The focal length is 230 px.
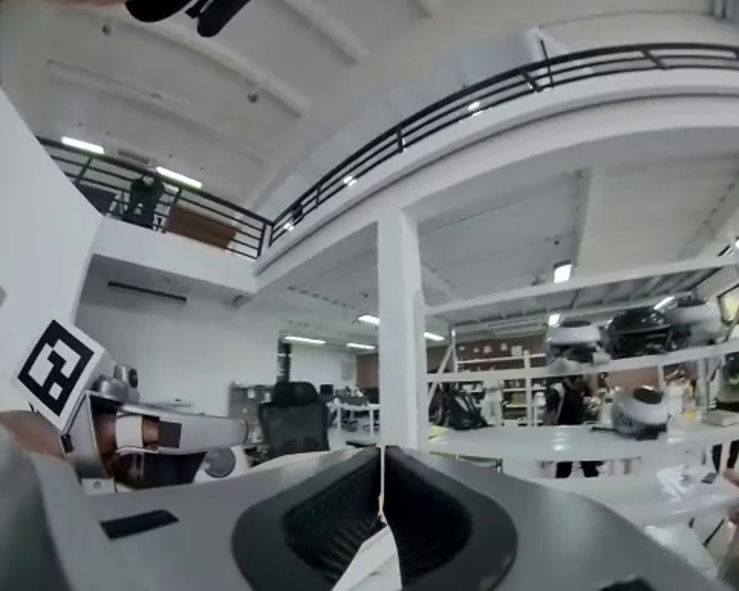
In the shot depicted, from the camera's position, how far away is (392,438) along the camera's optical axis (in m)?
1.220

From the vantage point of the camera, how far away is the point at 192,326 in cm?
332.9

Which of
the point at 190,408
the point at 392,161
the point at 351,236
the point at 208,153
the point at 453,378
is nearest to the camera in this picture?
the point at 453,378

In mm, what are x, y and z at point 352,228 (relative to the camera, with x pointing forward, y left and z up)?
(1959, 144, 565)

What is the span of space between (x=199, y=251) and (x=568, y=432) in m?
4.098

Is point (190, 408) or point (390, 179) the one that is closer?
point (390, 179)

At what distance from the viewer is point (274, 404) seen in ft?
4.422

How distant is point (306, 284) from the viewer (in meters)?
3.493

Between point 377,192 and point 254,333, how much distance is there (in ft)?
11.796

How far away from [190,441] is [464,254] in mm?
2892

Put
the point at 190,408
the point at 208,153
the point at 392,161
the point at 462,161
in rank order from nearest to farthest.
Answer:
the point at 462,161
the point at 392,161
the point at 190,408
the point at 208,153

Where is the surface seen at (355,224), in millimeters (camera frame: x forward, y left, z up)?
(1949, 118, 601)

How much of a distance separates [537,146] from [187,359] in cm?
477.4

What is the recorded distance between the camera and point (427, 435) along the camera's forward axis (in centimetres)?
118.3

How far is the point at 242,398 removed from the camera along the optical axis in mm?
3613

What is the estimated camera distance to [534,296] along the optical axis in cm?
105.6

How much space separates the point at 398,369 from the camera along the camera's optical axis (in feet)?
4.366

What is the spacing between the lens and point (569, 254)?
232.3 centimetres

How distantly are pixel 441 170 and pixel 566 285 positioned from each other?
1087mm

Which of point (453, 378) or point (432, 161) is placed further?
point (432, 161)

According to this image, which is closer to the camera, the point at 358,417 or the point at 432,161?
the point at 432,161

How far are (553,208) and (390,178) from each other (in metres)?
1.506

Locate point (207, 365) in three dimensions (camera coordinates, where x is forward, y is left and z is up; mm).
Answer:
(3344, 2736, -1073)
